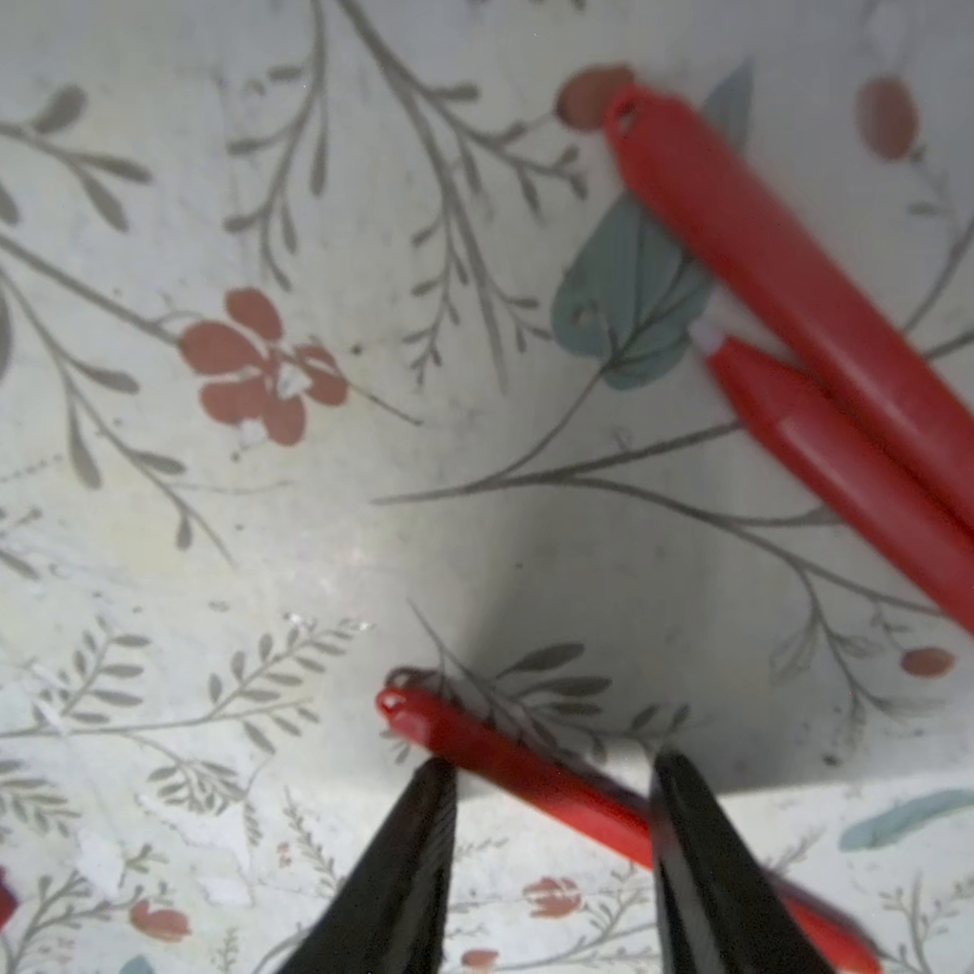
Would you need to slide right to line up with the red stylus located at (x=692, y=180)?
Yes.
